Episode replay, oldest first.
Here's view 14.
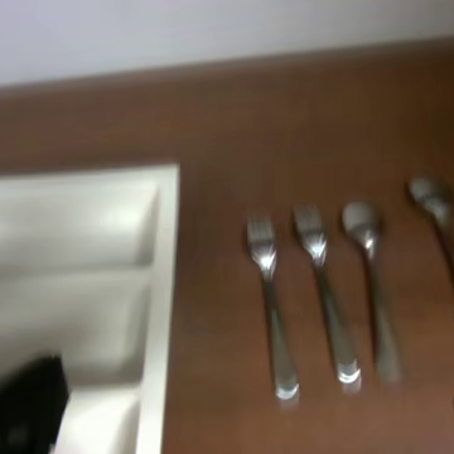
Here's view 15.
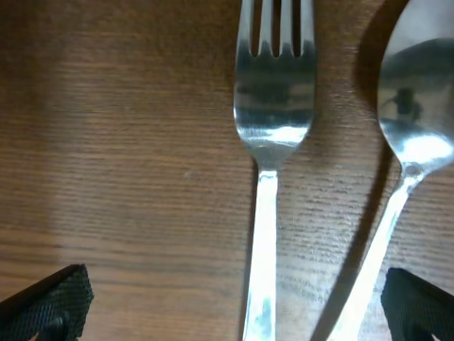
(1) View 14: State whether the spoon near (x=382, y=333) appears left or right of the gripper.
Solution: Easy: right.
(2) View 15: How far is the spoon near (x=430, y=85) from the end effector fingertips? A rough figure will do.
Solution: It measures 9 centimeters.
